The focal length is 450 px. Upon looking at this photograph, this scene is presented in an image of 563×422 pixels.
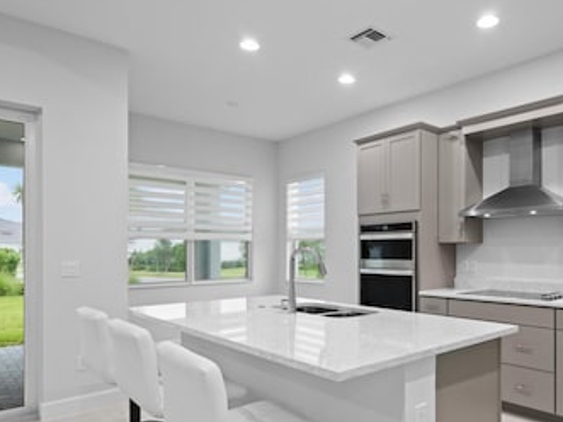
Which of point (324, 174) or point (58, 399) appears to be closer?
point (58, 399)

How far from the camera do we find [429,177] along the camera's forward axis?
4.21 metres

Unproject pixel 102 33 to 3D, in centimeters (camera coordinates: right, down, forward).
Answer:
(-131, -133, 384)

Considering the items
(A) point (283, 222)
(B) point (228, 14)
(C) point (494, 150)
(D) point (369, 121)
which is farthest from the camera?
(A) point (283, 222)

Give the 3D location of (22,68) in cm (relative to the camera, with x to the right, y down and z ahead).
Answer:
(-182, -100, 370)

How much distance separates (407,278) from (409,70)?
1.94 metres

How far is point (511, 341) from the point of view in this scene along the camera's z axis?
10.3 feet

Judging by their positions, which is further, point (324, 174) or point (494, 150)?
point (324, 174)

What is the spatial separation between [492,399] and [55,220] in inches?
129

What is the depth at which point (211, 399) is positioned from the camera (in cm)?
137

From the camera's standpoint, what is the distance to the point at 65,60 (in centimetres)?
386

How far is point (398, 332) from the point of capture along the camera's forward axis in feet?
6.18

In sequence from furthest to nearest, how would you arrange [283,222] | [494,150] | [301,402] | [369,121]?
[283,222], [369,121], [494,150], [301,402]

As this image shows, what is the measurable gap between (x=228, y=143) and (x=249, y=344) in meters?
4.93

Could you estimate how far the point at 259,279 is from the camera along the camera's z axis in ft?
21.3

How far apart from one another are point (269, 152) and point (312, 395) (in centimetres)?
515

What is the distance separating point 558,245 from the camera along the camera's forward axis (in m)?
3.53

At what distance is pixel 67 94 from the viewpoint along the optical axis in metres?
3.83

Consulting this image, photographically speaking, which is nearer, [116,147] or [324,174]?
[116,147]

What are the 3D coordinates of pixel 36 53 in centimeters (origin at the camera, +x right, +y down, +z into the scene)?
(-175, -113, 376)

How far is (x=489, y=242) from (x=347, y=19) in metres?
2.37

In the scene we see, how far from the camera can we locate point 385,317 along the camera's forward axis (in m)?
2.39

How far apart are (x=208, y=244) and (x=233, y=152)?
132 cm
